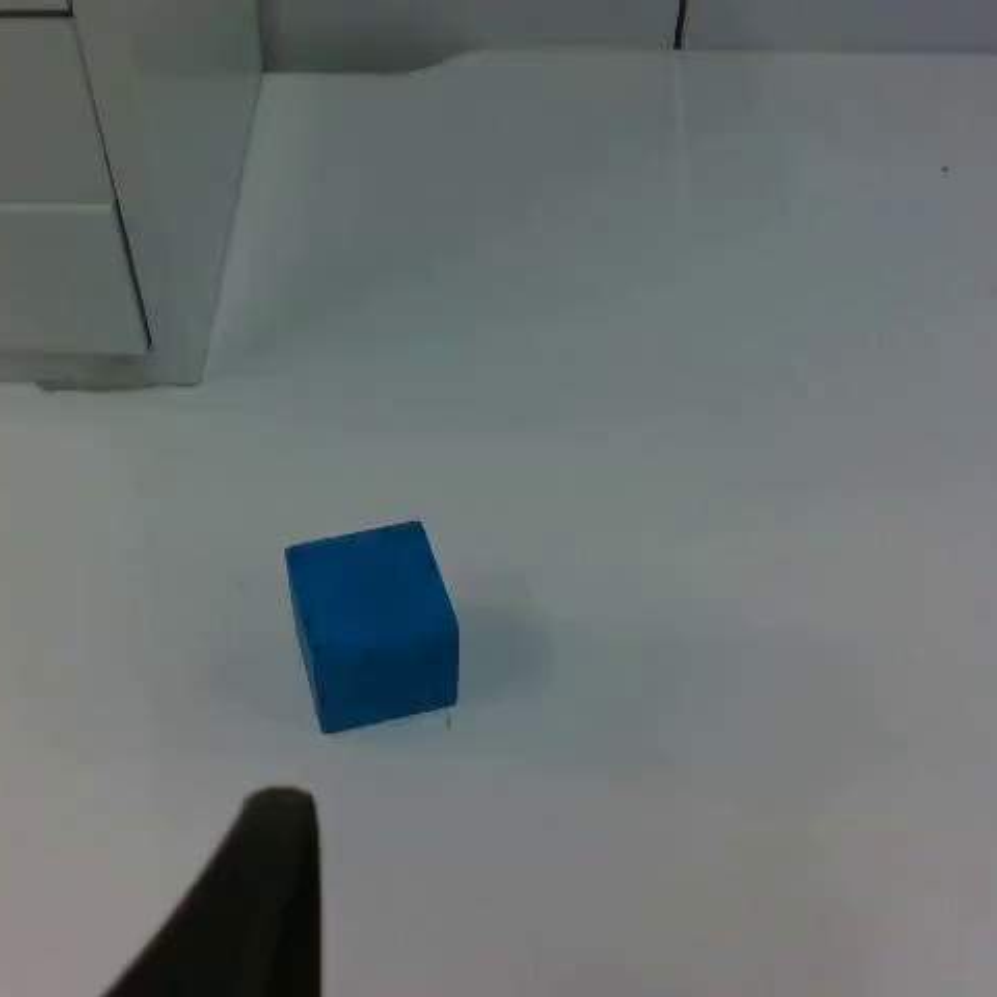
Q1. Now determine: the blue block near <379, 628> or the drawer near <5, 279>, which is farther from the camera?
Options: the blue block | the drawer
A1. the drawer

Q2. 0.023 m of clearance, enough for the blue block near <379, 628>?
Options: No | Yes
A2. No

